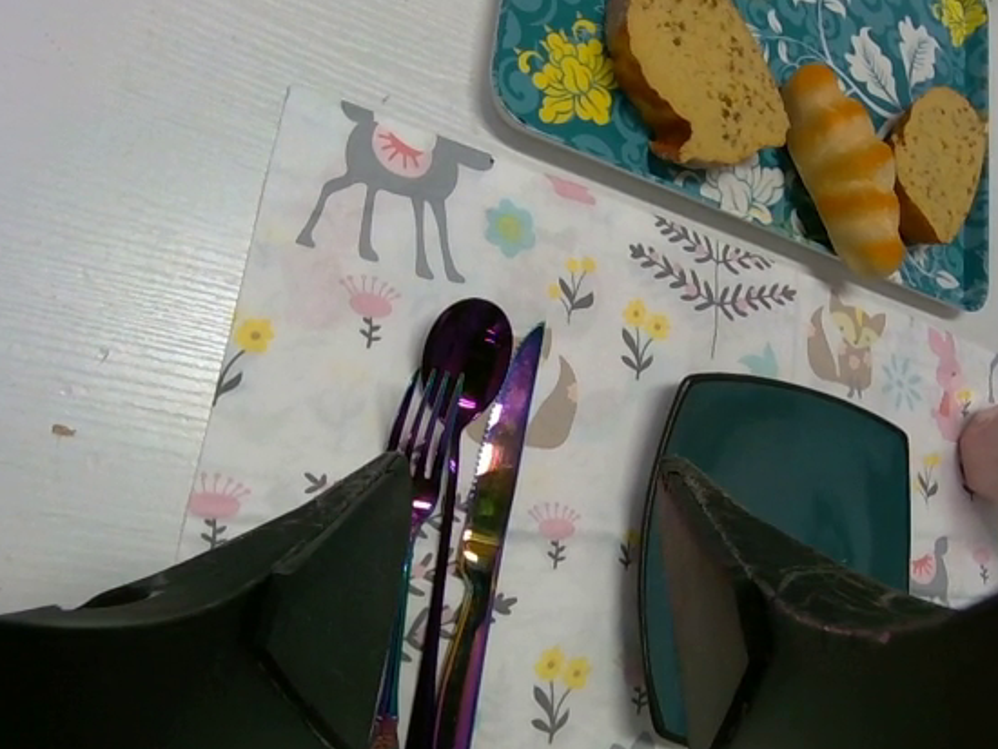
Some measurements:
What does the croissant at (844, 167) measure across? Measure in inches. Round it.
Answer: 2 in
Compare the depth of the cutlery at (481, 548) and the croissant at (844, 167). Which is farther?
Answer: the croissant
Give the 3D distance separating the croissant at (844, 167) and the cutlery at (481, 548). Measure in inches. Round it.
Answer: 11 in
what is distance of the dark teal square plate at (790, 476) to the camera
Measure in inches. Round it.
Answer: 15 in
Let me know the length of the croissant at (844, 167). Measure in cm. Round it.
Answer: 13 cm
